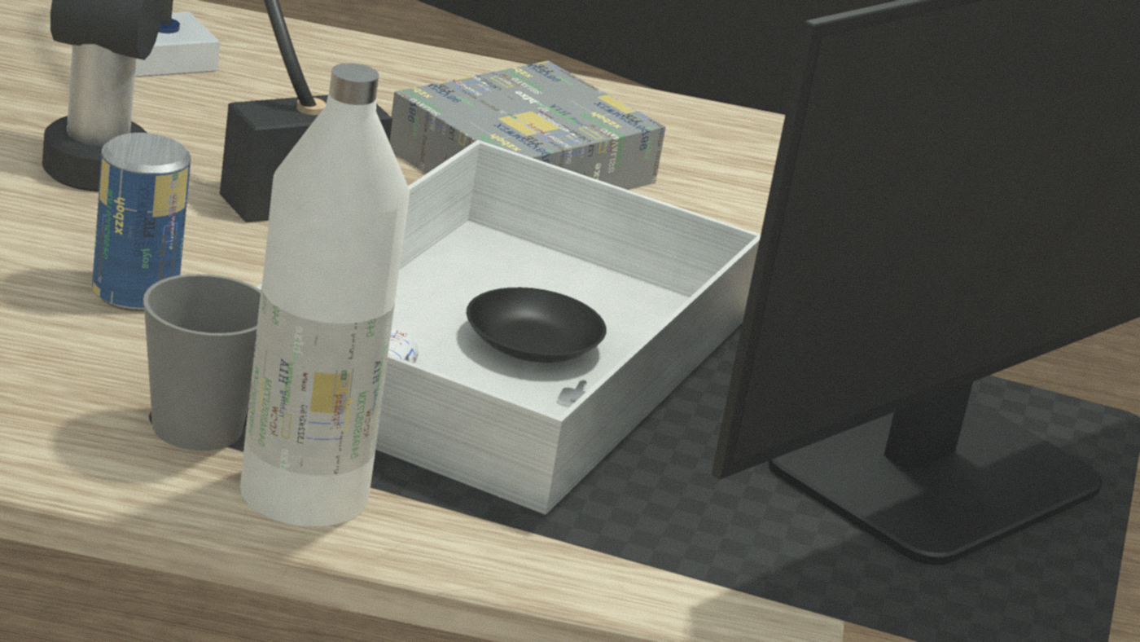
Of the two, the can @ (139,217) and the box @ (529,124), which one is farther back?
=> the box
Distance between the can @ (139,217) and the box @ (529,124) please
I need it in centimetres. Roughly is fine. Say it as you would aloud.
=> forty-five centimetres
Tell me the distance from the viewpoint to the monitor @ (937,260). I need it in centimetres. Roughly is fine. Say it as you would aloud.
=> one hundred seventy-eight centimetres
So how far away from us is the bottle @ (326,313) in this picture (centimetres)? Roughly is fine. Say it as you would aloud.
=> one hundred sixty-five centimetres
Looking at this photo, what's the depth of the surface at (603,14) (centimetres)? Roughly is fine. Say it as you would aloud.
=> five hundred five centimetres
